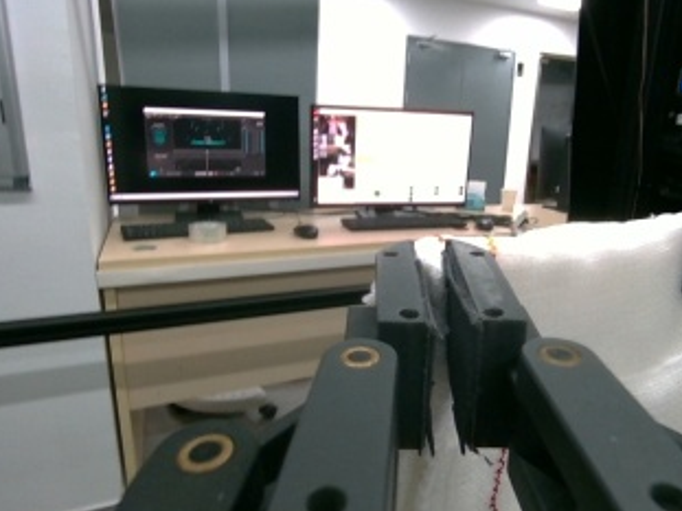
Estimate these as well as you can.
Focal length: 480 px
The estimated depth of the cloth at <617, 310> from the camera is 137 millimetres.
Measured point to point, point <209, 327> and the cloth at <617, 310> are 1282 millimetres apart.
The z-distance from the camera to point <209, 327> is 1328 millimetres.
